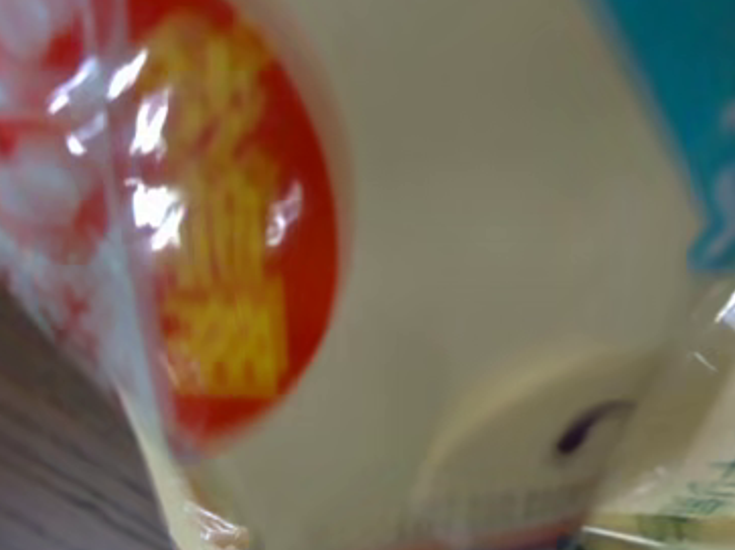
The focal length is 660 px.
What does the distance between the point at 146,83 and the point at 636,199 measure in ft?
0.195

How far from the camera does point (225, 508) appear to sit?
10.1cm

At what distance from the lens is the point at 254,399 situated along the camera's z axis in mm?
93

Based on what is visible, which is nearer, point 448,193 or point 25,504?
point 448,193

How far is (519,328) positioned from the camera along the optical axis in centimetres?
8.7

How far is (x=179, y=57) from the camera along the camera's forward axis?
0.074 metres

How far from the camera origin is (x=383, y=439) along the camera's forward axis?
95mm

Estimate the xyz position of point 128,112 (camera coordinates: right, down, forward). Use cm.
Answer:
(-2.6, -1.8, 7.6)

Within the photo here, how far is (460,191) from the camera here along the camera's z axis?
8.0cm

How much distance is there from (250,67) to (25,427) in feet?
0.204

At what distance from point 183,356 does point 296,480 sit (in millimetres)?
26

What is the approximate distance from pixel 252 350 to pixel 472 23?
0.162 feet

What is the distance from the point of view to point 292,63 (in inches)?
2.91

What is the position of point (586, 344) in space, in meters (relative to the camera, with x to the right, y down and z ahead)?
(0.030, 0.010, 0.088)

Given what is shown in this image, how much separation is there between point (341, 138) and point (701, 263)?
0.165 ft

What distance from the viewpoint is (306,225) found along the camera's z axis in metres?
0.082

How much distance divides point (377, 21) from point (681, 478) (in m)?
0.080

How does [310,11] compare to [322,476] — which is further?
[322,476]

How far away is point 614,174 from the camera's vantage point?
8.0 centimetres

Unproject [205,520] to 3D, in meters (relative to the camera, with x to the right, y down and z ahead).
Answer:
(-0.025, 0.038, 0.103)
